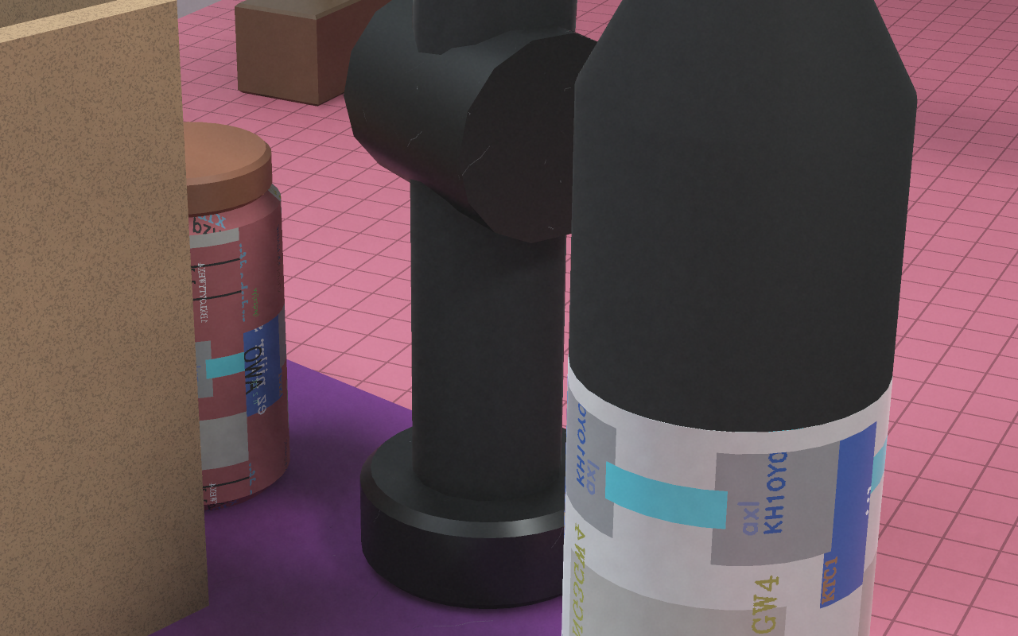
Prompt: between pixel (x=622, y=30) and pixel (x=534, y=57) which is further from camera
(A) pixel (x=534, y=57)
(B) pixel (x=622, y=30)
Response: (A)

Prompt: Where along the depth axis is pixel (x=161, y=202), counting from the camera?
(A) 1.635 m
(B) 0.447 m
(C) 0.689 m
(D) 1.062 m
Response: (C)

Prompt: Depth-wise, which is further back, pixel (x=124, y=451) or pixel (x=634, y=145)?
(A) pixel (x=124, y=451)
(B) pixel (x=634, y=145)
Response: (A)

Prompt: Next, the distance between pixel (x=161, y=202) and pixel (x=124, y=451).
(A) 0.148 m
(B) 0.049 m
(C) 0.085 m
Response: (C)

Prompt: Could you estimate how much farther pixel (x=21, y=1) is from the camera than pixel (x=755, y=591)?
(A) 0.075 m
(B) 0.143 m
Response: (B)

